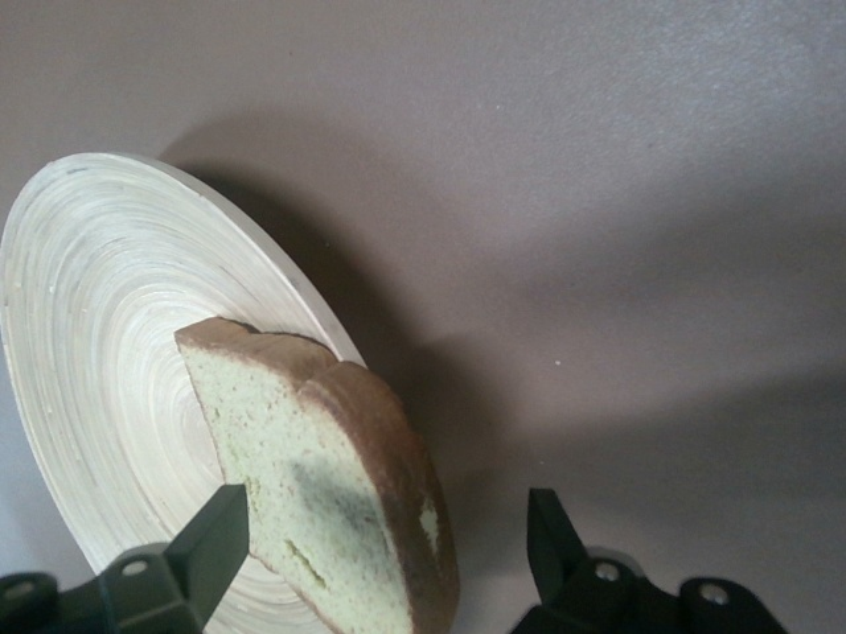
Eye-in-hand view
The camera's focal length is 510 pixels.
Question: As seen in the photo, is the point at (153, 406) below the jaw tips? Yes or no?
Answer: No.

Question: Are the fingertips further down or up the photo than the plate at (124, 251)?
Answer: Down.

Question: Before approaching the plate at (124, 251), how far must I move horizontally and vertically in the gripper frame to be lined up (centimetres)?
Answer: 13.2cm to the left and 8.2cm up.

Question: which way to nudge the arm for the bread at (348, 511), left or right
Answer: Left.

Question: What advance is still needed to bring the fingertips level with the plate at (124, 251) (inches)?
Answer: ~3.5in.

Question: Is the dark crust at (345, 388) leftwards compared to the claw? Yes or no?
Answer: Yes.

